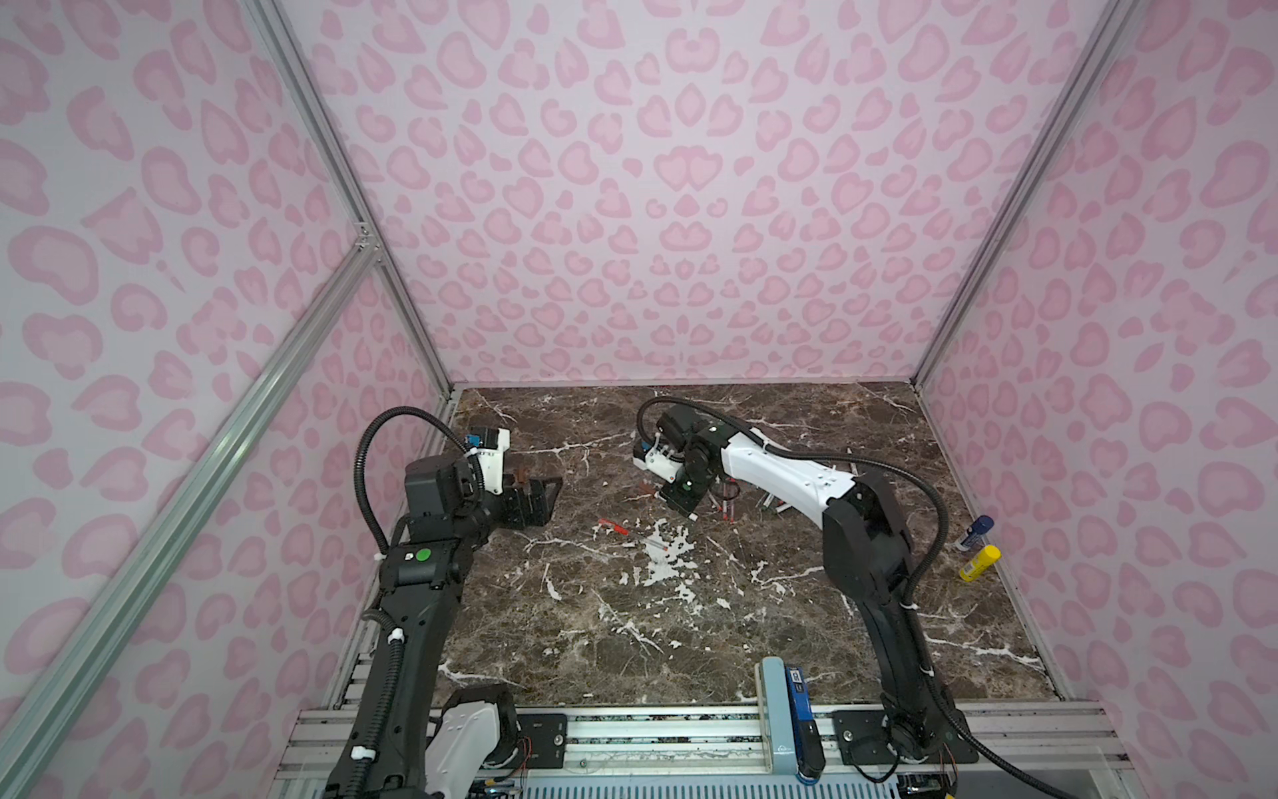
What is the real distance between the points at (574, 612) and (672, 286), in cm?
67.9
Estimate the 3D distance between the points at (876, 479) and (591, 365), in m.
0.811
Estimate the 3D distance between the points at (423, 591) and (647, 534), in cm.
51.3
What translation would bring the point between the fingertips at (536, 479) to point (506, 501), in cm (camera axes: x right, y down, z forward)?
-1.7, 1.9, -10.0
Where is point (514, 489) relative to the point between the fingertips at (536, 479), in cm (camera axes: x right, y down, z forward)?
-0.1, 0.1, -11.2
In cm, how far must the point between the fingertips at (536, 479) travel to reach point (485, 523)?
14.4
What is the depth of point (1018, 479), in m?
0.957
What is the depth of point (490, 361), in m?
1.220
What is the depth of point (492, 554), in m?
0.952
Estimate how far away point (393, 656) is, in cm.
45.6
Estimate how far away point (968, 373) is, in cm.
109.3
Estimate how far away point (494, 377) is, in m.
1.262
